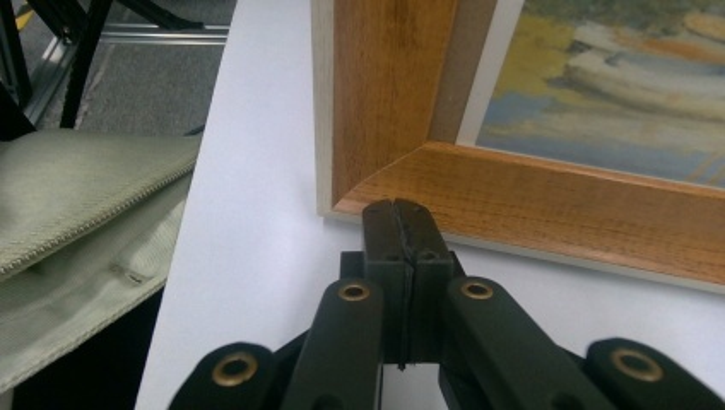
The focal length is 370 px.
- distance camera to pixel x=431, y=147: 4 in
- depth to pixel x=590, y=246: 4 in
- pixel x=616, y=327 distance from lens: 4 in
